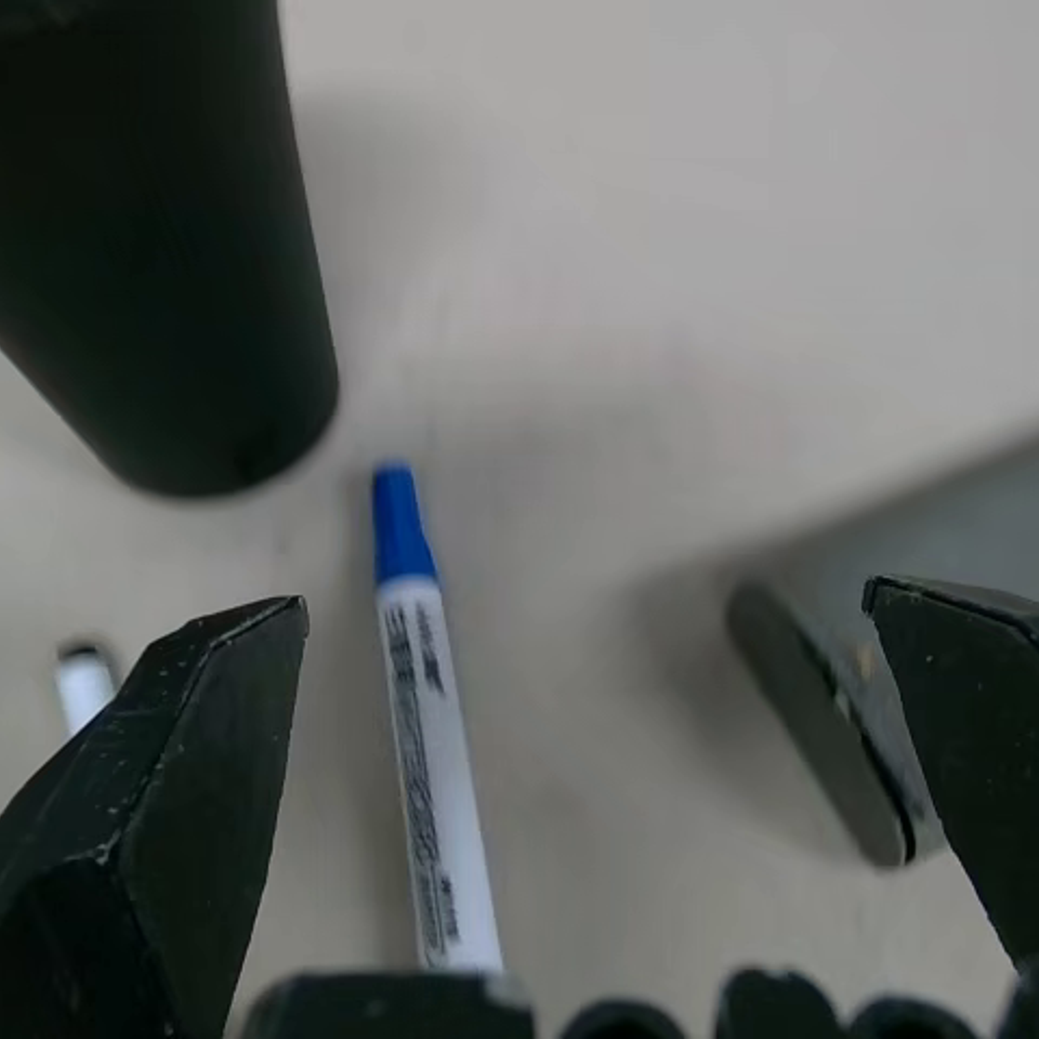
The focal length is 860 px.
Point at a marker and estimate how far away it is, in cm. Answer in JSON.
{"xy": [451, 886], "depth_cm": 14.8}
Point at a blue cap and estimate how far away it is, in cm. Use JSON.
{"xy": [403, 550], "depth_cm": 17.6}
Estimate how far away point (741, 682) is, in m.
0.167
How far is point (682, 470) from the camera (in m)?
0.189
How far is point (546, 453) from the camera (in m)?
0.191
